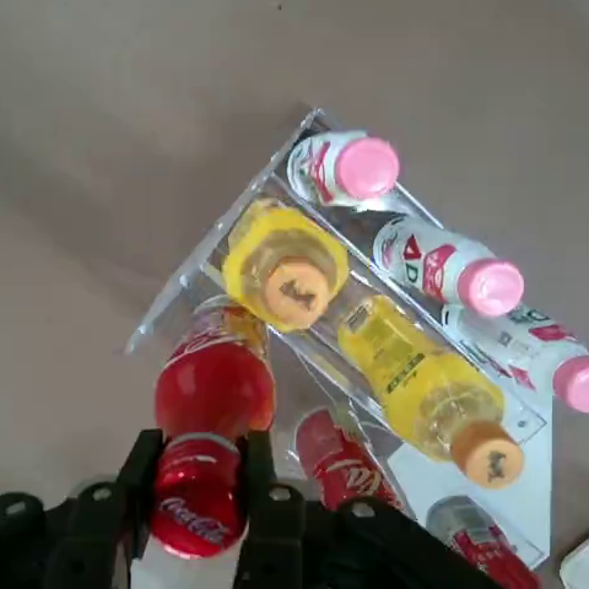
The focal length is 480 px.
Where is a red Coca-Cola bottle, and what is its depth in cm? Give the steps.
Location: (214, 389)
Opposite edges: (158, 425), (266, 429)
Size in the image = √((266 − 158)² + (429 − 425)²) = 108 px
Actual size ≈ 3.9 cm
Depth = focal length × actual size ÷ size in the image = 480 × 3.9 ÷ 108 = 17.3 cm
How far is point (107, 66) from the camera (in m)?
0.471
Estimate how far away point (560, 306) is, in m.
0.528
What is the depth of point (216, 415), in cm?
16.2
